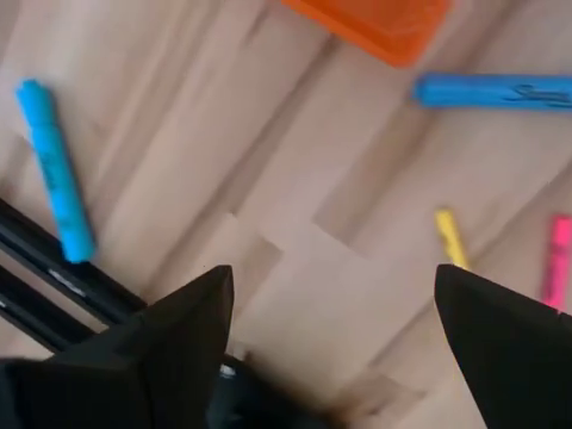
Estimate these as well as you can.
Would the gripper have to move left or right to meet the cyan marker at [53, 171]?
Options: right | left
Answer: left
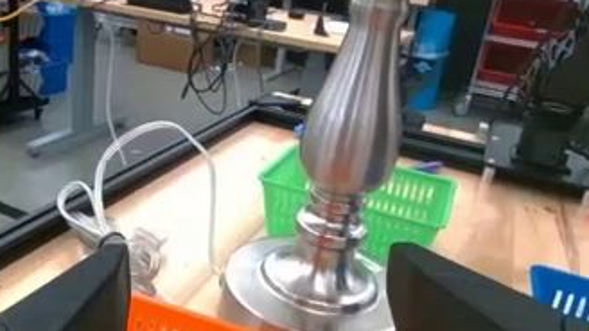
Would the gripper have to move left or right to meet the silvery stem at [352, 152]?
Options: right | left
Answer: right
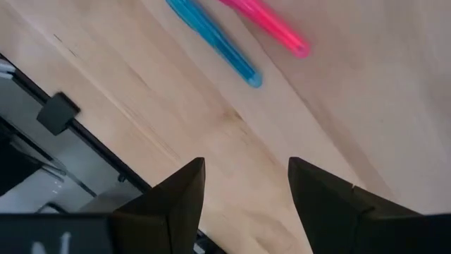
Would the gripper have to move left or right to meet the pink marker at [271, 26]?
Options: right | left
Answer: right
